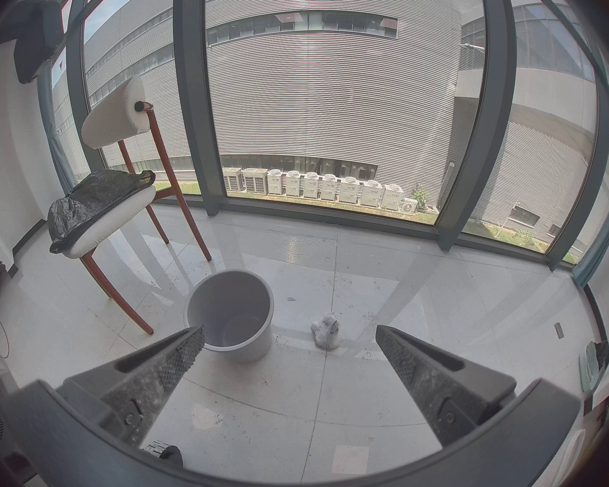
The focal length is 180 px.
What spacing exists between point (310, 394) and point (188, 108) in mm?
1281

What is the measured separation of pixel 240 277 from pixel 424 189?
1.038 m

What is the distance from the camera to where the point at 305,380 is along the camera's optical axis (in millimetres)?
473

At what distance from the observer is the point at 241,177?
39.98 inches

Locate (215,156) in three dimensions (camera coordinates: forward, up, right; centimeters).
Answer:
(92.8, 51.2, -51.7)

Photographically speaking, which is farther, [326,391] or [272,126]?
[272,126]

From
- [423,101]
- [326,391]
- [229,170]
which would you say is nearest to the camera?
[326,391]

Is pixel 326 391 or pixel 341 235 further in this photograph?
pixel 341 235

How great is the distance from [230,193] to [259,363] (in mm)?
985

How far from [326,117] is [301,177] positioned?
1.142 feet

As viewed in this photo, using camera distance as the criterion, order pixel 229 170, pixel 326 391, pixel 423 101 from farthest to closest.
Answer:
1. pixel 229 170
2. pixel 423 101
3. pixel 326 391

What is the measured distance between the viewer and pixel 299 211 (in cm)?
102.2

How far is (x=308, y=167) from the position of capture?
3.077 feet

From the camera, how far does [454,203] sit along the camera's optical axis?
2.710 ft

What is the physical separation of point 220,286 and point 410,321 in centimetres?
69.9

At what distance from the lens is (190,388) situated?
0.397 meters

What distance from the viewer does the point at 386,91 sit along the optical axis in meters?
0.636

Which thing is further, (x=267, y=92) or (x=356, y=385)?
(x=267, y=92)

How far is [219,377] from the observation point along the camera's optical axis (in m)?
0.442

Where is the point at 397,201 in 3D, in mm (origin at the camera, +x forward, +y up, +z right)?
(981, 241, 546)

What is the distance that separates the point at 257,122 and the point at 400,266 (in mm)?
1057

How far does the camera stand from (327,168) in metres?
0.931

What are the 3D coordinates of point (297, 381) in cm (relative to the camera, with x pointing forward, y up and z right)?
(46.8, -41.8, -1.5)
